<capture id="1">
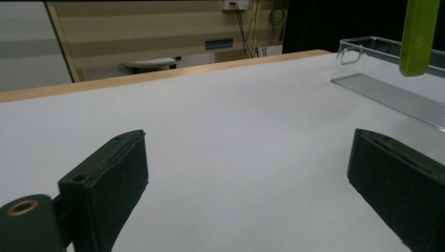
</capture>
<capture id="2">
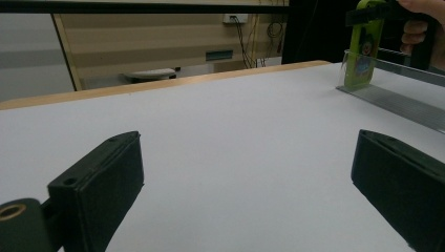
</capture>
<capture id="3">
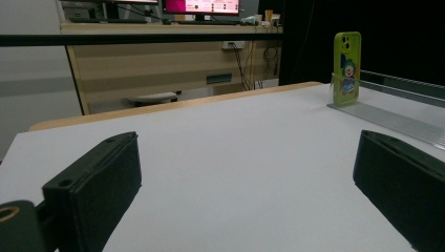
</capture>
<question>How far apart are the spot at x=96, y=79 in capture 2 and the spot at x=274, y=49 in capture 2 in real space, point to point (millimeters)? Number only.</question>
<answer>1331</answer>
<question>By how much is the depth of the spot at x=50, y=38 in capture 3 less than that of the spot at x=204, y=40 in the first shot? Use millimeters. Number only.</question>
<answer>618</answer>
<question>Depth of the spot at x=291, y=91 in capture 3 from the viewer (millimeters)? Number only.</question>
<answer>613</answer>
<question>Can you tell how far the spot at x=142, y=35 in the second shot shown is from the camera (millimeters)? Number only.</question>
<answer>1305</answer>
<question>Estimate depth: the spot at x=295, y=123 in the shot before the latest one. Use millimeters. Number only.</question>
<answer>318</answer>
